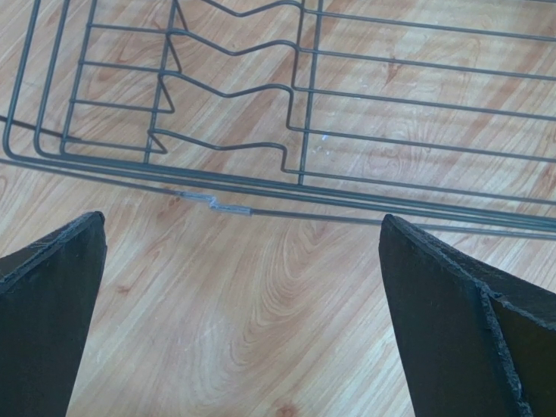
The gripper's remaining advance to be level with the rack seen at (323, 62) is 8.9 in.
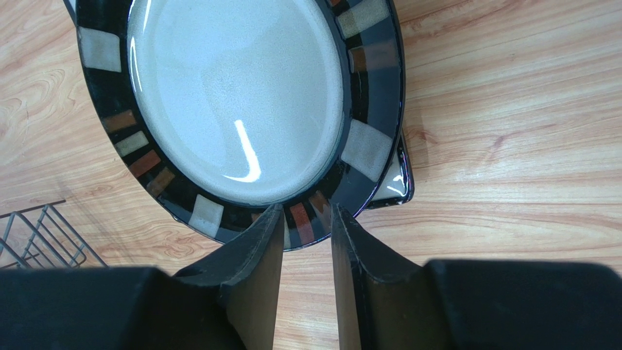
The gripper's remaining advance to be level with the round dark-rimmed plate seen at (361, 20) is 2.5 in.
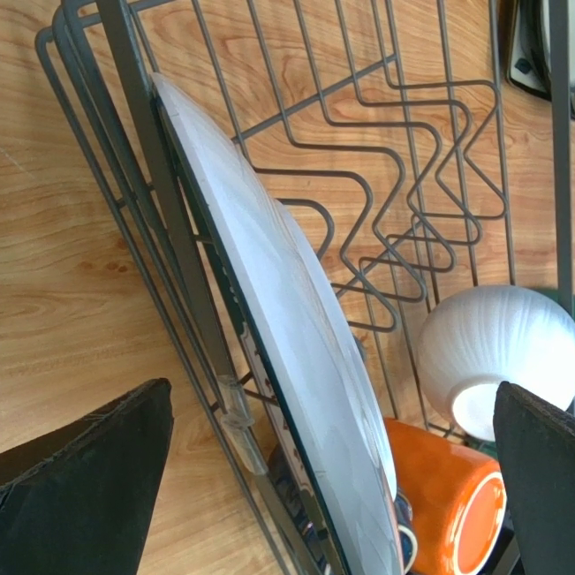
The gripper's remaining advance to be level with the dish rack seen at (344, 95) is 9.6 in.
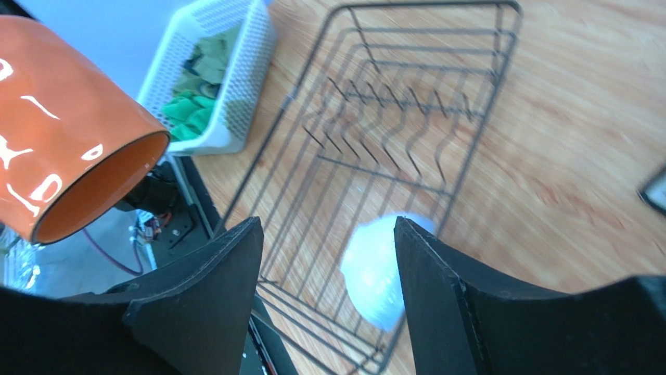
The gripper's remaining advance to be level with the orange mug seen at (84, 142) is 1.3 in.
